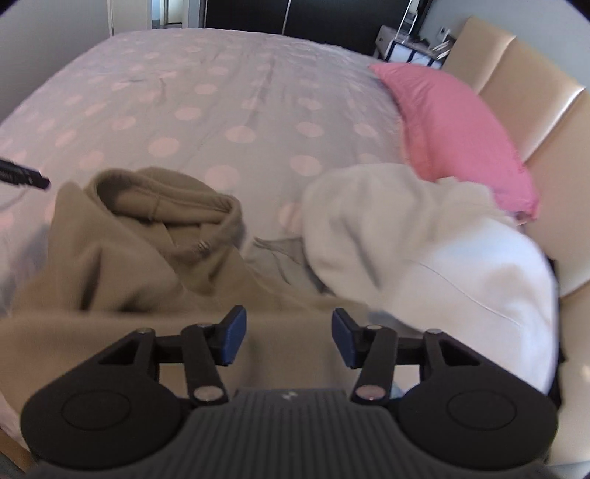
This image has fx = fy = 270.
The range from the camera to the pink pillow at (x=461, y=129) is 63.8 cm.
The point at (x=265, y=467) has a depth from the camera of 3.6 cm.
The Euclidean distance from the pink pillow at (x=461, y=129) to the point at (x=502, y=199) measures 23.2 cm.
